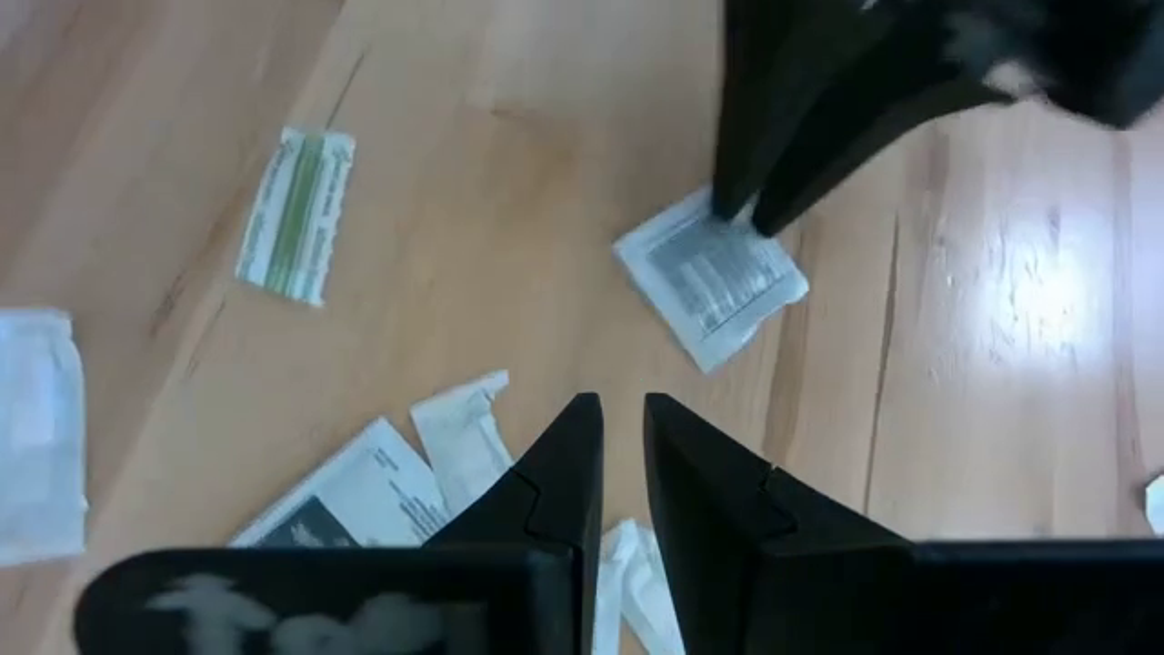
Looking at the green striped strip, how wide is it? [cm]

2.3 cm.

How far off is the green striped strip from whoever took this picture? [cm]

17.4 cm.

